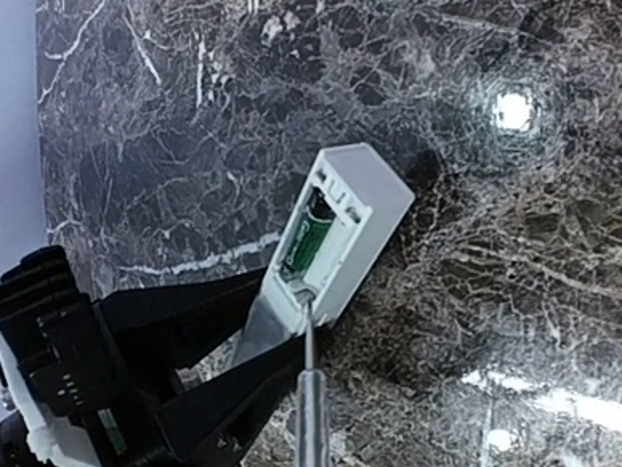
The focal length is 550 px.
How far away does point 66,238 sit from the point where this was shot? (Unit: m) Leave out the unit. 0.569
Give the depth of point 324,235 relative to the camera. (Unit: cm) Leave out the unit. 19.8
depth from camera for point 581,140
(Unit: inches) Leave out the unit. 5.9
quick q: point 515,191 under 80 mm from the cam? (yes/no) No.
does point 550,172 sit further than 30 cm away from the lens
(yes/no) No.
